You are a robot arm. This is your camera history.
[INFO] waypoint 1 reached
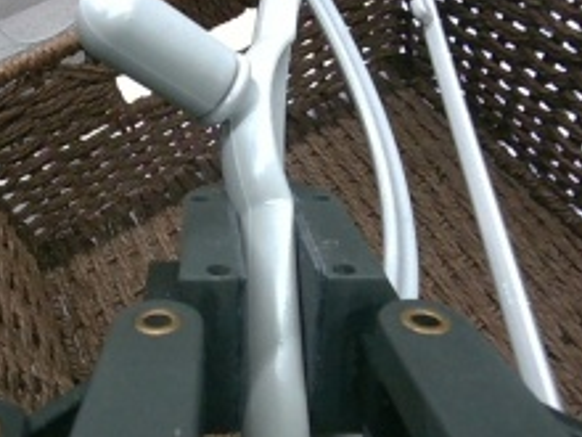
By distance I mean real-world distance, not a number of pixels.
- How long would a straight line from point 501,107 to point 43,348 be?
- 24.6 centimetres
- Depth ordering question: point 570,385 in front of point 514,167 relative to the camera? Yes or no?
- yes
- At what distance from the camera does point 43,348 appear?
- 22.5 centimetres
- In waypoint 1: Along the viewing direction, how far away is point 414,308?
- 7.8 centimetres
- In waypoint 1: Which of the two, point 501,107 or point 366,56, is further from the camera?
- point 366,56
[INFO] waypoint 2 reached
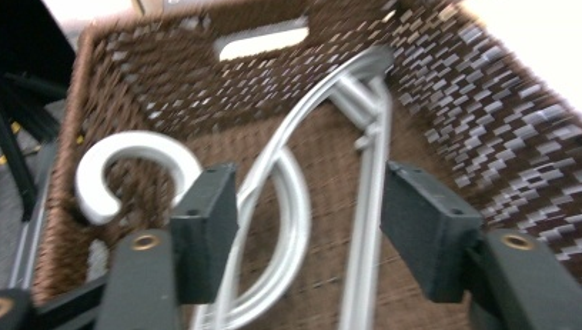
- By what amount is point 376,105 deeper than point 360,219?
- 3.9 centimetres
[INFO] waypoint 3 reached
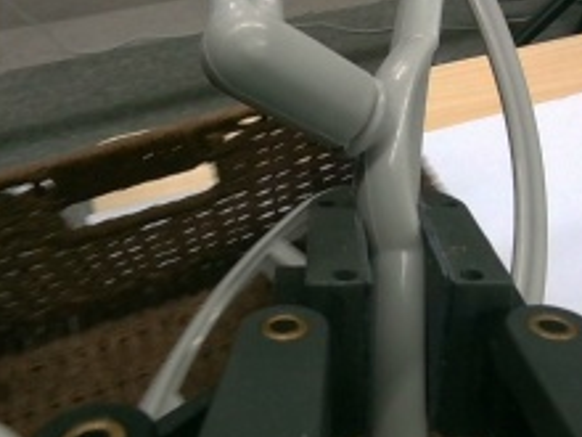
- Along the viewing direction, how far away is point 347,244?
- 9.0 centimetres
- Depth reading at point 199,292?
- 36.6 centimetres
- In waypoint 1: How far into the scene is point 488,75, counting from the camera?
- 30.1 centimetres
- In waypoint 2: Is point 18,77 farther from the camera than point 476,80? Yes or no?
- yes
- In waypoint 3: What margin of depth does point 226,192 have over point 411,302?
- 24.4 centimetres
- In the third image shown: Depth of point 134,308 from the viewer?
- 35.9 centimetres
